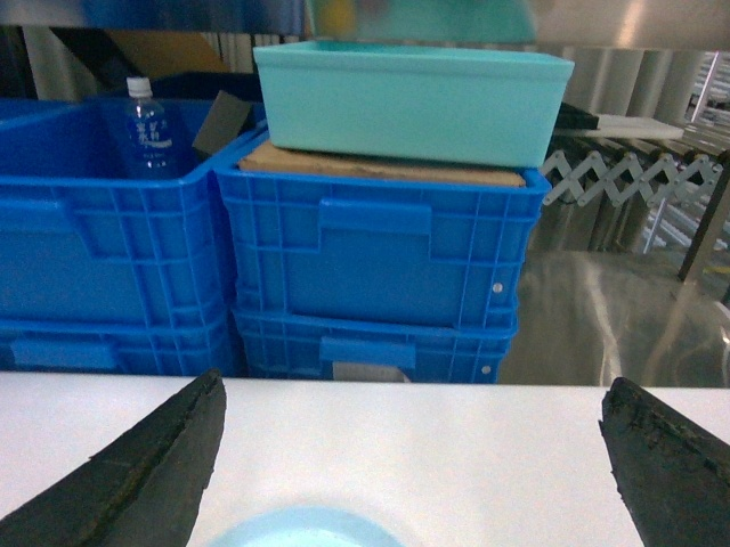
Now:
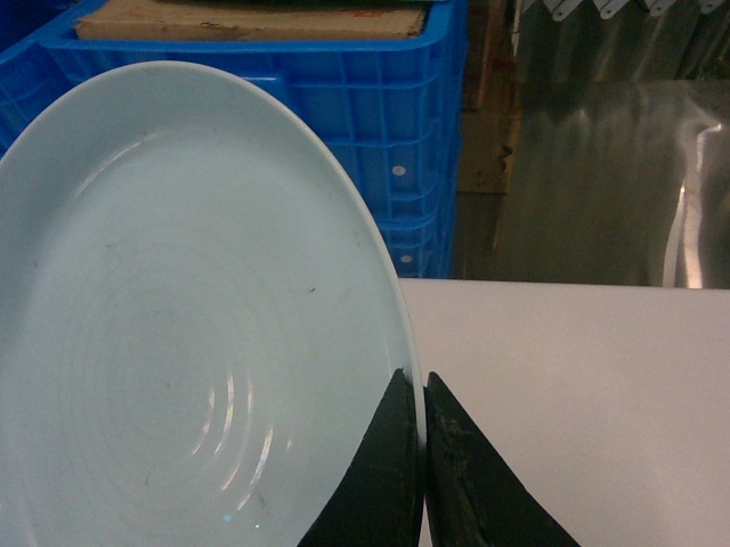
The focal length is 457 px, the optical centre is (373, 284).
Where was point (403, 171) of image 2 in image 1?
[500, 288]
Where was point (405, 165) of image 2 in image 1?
[503, 283]
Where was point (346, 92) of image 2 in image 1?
[475, 222]
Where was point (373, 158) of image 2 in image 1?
[480, 276]
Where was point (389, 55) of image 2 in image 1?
[515, 197]
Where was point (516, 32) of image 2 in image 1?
hidden
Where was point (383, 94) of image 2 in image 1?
[504, 225]
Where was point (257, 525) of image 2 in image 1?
out of view
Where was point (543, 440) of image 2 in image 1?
hidden
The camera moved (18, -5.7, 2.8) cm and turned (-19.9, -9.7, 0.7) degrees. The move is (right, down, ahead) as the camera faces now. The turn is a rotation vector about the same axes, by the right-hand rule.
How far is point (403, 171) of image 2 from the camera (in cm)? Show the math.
Match in image 1: (500, 288)
Lens distortion: small
With the camera's turn undone = (500, 288) rotated by (19.9, 9.7, -0.7) degrees = (599, 115)
Parallax in x = 599 - 403 = 196 px
Pixels from centre = 599 - 373 = 226 px
Depth = (focal length * move right - pixels from centre * move ahead) / parallax = (457 * 18 - 226 * 2.8) / 196 = (8226 - 632.8) / 196 = 7593.2 / 196 = 38.7 cm
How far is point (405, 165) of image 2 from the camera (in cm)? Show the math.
Match in image 1: (503, 283)
Lens distortion: small
With the camera's turn undone = (503, 283) rotated by (19.9, 9.7, -0.7) degrees = (604, 109)
Parallax in x = 604 - 405 = 199 px
Pixels from centre = 604 - 373 = 231 px
Depth = (focal length * move right - pixels from centre * move ahead) / parallax = (457 * 18 - 231 * 2.8) / 199 = (8226 - 646.8) / 199 = 7579.2 / 199 = 38.1 cm
